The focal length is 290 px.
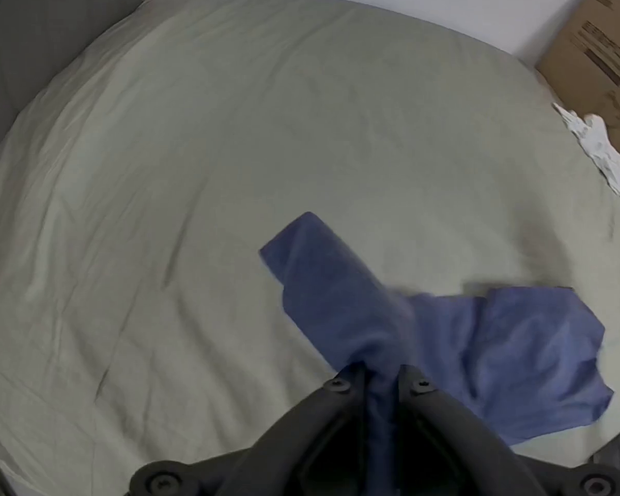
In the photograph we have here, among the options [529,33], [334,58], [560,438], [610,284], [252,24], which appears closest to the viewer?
[560,438]

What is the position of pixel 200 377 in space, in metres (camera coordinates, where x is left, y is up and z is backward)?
(0.103, -0.114, -0.240)

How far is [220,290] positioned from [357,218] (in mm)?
170

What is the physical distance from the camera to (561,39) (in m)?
0.615

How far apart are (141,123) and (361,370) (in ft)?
1.530

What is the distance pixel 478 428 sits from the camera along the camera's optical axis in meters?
0.058

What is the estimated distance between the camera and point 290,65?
0.490 m

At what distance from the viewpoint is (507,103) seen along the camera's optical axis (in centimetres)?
54.8

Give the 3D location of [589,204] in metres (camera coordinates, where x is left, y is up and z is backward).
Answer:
(-0.571, 0.091, -0.407)

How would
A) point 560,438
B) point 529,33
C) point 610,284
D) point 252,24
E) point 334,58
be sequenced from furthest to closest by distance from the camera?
1. point 529,33
2. point 252,24
3. point 334,58
4. point 610,284
5. point 560,438

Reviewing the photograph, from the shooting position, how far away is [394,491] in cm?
7.7

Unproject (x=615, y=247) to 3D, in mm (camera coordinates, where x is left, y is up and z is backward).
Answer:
(-596, -4, -357)

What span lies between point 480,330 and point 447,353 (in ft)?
0.161

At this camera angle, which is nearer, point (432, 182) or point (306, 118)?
point (432, 182)

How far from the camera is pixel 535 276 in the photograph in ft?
1.029

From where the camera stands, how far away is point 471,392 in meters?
0.235

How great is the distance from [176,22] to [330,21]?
424 mm

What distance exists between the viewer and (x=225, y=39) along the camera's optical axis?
0.539 m

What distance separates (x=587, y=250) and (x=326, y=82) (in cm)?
55.9

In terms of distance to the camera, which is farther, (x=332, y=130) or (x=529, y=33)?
(x=529, y=33)

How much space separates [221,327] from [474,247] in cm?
30.6

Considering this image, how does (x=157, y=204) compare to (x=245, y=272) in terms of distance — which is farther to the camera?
(x=157, y=204)

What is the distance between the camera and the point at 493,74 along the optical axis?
631 millimetres
